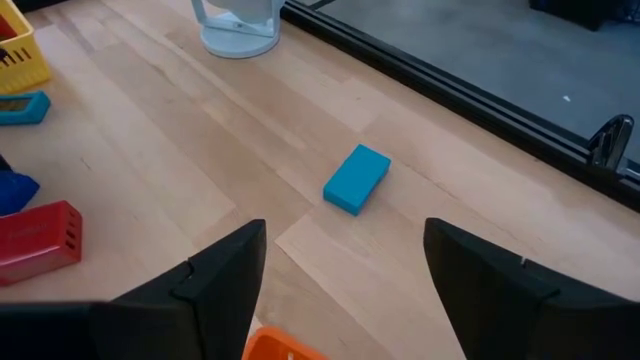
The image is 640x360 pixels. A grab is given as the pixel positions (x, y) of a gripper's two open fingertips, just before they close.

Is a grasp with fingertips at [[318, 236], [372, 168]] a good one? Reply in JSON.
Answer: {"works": false, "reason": "finger_hits_object"}

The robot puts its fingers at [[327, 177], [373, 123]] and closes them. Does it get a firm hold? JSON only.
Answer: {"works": false, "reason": "finger_hits_object"}

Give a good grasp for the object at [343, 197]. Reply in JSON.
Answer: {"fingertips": [[330, 167], [385, 197]]}

